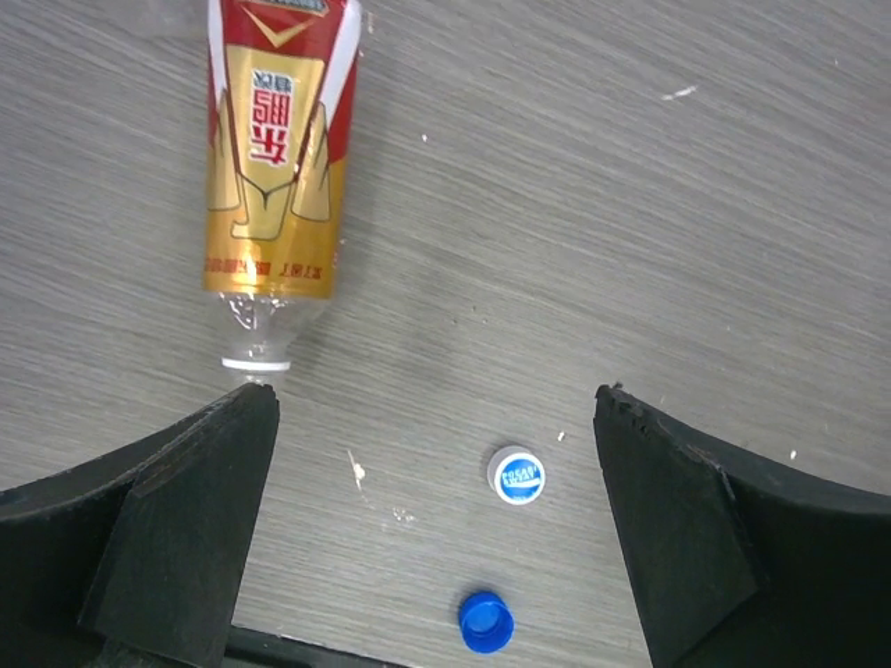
A hand sweeping in sideways from the right side of the frame would come level with which one first, the dark blue cap @ 485,619 or the red-labelled bottle @ 273,166?

the dark blue cap

If horizontal pixel positions are counted from the image's right edge, is the red-labelled bottle @ 273,166's value smaller or larger than the gripper's?

larger

